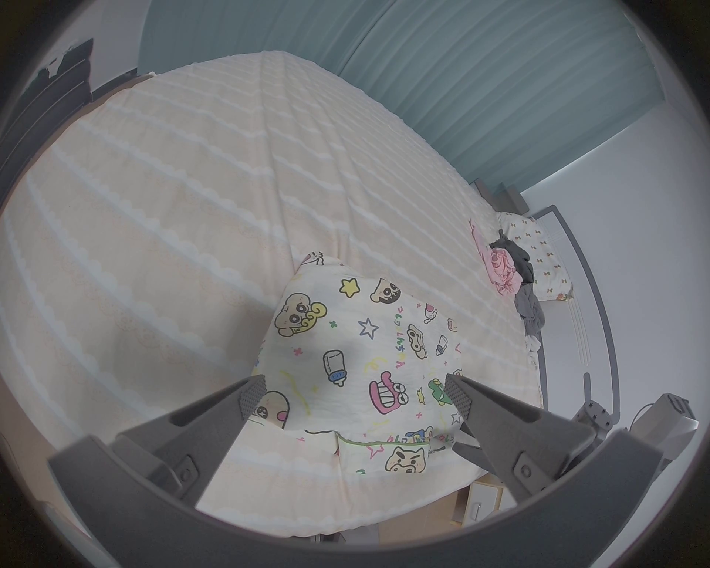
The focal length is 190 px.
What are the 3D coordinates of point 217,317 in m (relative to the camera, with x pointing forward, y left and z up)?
(0.164, 0.136, -0.033)

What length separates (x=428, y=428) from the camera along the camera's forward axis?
0.623 ft

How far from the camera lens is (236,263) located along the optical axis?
0.192 m

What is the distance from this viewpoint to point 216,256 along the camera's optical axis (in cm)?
18.1

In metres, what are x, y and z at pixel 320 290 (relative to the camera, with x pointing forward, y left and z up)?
(0.199, 0.035, -0.007)

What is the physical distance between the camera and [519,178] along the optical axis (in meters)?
1.225

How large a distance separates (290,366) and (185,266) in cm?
14.9

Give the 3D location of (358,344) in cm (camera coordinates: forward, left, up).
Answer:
(19.5, -0.4, -6.2)

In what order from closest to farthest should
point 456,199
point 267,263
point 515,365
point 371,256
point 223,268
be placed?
point 223,268 < point 267,263 < point 371,256 < point 515,365 < point 456,199

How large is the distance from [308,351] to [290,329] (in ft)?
0.086

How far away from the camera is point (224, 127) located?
236 mm

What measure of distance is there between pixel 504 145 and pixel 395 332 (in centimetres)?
167.7

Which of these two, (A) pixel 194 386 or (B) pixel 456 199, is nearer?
(A) pixel 194 386

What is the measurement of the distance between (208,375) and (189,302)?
0.073 meters

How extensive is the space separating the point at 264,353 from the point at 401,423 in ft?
0.520

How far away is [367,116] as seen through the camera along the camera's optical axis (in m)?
0.591

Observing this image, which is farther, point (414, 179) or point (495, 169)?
point (495, 169)

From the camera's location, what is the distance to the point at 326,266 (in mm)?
216

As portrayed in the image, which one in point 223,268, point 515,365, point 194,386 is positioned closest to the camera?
point 194,386

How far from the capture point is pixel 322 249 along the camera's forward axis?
260 millimetres

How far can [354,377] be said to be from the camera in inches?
7.00

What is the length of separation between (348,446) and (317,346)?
4.42 inches
